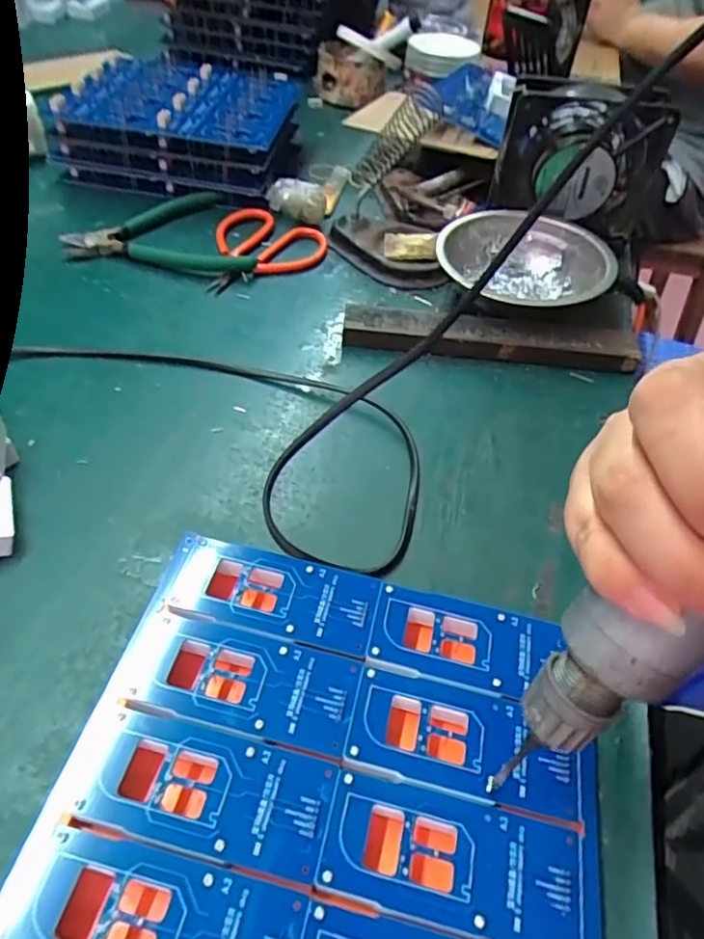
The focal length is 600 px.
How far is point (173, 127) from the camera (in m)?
0.527
